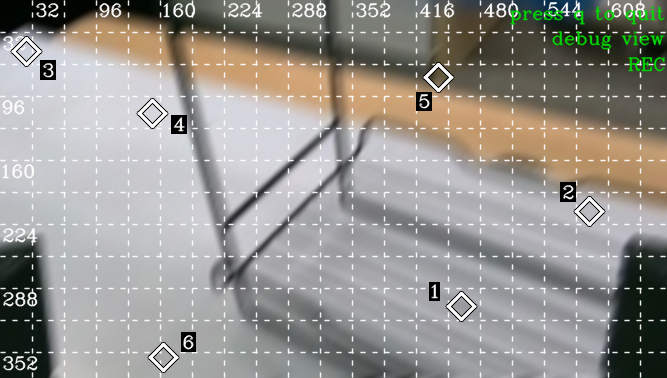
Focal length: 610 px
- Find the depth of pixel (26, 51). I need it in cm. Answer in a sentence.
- The distance between the lens and pixel (26, 51) is 62.9 cm.
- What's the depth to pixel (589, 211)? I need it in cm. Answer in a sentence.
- From the lens, pixel (589, 211) is about 38.0 cm away.
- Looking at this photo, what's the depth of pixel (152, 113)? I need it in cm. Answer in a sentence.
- From the viewpoint of this photo, pixel (152, 113) is 51.0 cm away.
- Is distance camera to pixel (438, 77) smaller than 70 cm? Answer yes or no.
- No.
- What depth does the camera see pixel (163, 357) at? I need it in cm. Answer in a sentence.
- The camera sees pixel (163, 357) at a depth of 31.4 cm.
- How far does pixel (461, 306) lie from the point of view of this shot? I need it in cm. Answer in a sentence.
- In camera coordinates, pixel (461, 306) has a depth of 33.0 cm.
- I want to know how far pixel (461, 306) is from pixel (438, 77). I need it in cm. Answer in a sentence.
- Measured point to point, pixel (461, 306) and pixel (438, 77) are 144.2 cm apart.
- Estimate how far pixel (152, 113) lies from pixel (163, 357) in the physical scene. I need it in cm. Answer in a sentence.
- As the crow flies, pixel (163, 357) to pixel (152, 113) is 25.7 cm.
